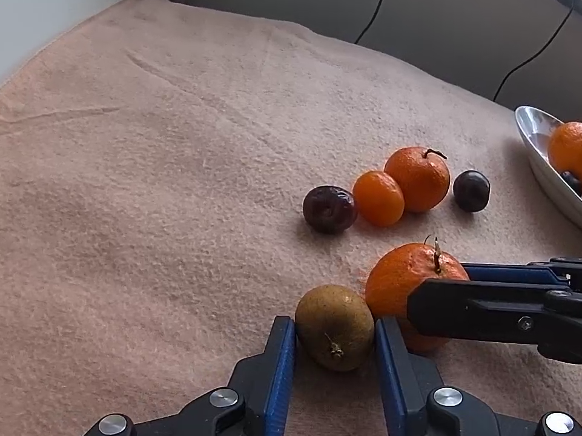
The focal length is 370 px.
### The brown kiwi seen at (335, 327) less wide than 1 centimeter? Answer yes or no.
No.

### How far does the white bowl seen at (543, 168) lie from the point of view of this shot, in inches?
9.9 inches.

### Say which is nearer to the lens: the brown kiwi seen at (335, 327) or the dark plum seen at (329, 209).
The brown kiwi.

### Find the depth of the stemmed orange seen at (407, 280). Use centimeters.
12.6 centimeters.

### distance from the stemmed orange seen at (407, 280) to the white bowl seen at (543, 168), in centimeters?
19.5 centimeters.

